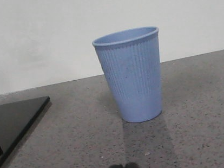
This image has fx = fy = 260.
check: width of the light-blue ribbed cup seen at column 131, row 74 < 3.8 centimetres? no
Actual length of the light-blue ribbed cup seen at column 131, row 74, please. (Unit: centimeters) Round it. 12 centimetres
